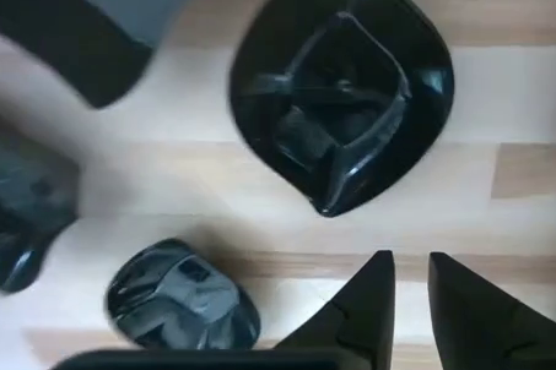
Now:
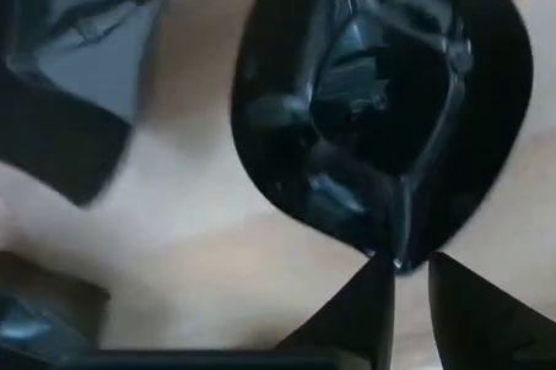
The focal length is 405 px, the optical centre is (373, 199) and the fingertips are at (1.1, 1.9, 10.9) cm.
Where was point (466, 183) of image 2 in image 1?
[388, 165]
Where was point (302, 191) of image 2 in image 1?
[271, 143]
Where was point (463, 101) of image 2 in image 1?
[402, 112]
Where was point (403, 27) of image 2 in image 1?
[378, 46]
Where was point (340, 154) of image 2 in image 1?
[306, 122]
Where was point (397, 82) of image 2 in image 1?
[361, 84]
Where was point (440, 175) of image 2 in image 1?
[372, 157]
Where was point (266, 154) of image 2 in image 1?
[253, 112]
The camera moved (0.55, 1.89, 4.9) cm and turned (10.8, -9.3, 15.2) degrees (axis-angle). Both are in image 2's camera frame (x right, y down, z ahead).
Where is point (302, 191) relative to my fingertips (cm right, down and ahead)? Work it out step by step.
Match in image 1: (271, 143)
Lens distortion: small
With the camera's turn undone = (271, 143) rotated by (-10.8, 9.3, -15.2) degrees = (338, 239)
Parallax in y = 239 - 191 = 48 px
Pixels from centre = 239 - 199 = 40 px
Depth = (focal length * move down - pixels from centre * move ahead) / parallax = (405 * 1.89 - 40 * 4.9) / 48 = (765.45 - 196) / 48 = 569.45 / 48 = 11.9 cm
Right of the camera = (x - centre x) * depth / focal length = (302 - 373) * 11.9 / 405 = -2.1 cm
Down from the camera = (y - centre y) * depth / focal length = (191 - 199) * 11.9 / 405 = -0.2 cm
Offset = (right, down, depth) - fingertips = (-2.1, -0.2, 11.9) - (1.1, 1.9, 10.9) = (-3.2, -2.1, 1.0) cm
If I closed now, would that point be between the fingertips? no
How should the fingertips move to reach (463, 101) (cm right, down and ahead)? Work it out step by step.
Match in image 1: (402, 112)
Lens distortion: small
With the camera's turn undone = (402, 112) rotated by (-10.8, 9.3, -15.2) degrees = (453, 175)
Parallax in y = 175 - 101 = 74 px
Pixels from centre = 175 - 199 = -24 px
Depth = (focal length * move down - pixels from centre * move ahead) / parallax = (405 * 1.89 - (-24) * 4.9) / 74 = (765.45 - (-117.6)) / 74 = 883.05 / 74 = 11.9 cm
Right of the camera = (x - centre x) * depth / focal length = (463 - 373) * 11.9 / 405 = 2.6 cm
Down from the camera = (y - centre y) * depth / focal length = (101 - 199) * 11.9 / 405 = -2.9 cm
Offset = (right, down, depth) - fingertips = (2.6, -2.9, 11.9) - (1.1, 1.9, 10.9) = (1.5, -4.8, 1.0) cm
If I closed now, would that point be between the fingertips? no
